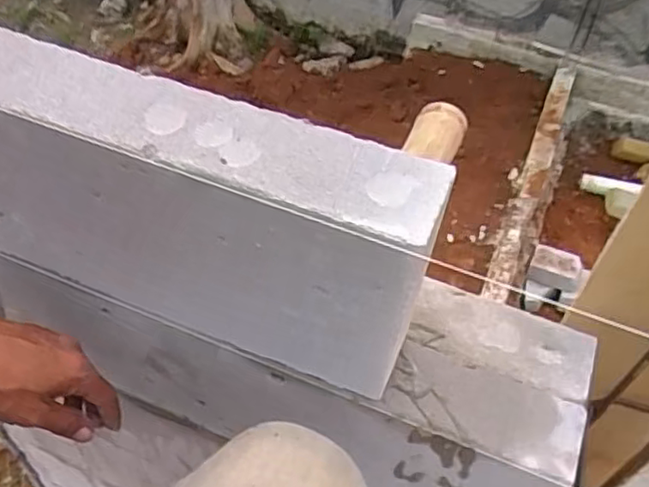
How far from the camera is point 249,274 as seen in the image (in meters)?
0.477

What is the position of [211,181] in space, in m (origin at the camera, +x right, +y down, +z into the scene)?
(-0.073, -0.039, 0.417)

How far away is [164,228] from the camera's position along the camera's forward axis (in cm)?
47.7

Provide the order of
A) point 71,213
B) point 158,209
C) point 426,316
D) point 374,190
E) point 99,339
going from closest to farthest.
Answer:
point 374,190, point 158,209, point 71,213, point 426,316, point 99,339

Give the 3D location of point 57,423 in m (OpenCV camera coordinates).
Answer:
(-0.215, 0.144, 0.507)

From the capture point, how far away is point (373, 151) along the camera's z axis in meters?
0.435

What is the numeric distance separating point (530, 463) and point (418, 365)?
0.385 ft

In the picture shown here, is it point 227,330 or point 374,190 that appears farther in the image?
point 227,330

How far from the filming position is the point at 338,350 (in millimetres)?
503

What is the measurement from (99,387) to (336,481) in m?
0.228

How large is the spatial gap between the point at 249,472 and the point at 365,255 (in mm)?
152

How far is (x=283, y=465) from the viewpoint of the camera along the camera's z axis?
39.6 cm

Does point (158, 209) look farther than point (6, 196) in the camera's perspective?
No

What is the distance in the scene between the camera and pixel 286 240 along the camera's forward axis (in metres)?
0.428

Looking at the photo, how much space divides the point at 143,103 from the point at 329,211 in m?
0.163

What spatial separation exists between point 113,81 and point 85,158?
63 millimetres

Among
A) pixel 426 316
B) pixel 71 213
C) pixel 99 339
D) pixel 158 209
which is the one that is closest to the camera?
pixel 158 209

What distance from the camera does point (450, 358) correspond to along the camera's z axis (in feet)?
1.883

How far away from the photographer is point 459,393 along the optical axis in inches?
21.76

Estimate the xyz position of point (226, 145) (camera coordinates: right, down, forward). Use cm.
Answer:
(-6.6, -6.5, 43.7)

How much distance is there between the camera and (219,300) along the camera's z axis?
518 millimetres

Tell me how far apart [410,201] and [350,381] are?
18.4 centimetres

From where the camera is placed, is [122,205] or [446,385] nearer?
[122,205]
